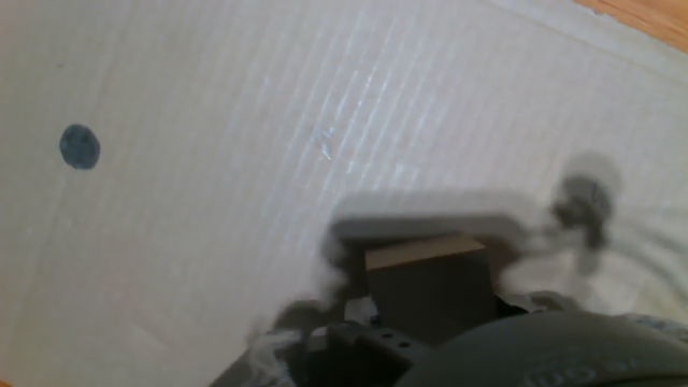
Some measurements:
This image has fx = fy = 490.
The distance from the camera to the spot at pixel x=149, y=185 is 24.8 cm.
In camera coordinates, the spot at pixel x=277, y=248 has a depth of 24.9 cm.
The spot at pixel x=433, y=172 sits 24.2 cm from the camera.
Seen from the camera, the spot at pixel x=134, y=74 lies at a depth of 24.4 cm.
